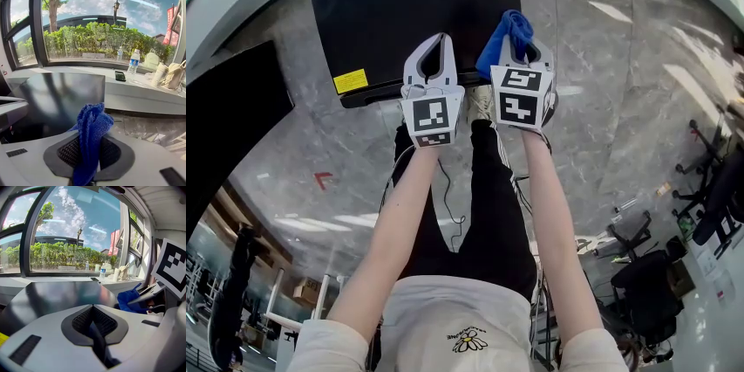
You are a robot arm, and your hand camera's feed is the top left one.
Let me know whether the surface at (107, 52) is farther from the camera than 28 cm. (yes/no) Yes
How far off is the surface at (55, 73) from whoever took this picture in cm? The image puts the surface at (55, 73) at a depth of 33.7 cm.
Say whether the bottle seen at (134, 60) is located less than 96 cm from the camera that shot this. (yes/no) Yes
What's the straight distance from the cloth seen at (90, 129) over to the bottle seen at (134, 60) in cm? The straight-line distance between the cloth seen at (90, 129) and the bottle seen at (134, 60) is 50.9 cm.
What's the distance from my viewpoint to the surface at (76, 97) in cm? The distance between the camera and the surface at (76, 97) comes out to 19.4 cm.
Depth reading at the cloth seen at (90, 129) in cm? The depth of the cloth seen at (90, 129) is 7.4 cm.
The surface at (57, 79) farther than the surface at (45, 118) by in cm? The additional distance from the camera to the surface at (57, 79), beyond the surface at (45, 118), is 15.0 cm.
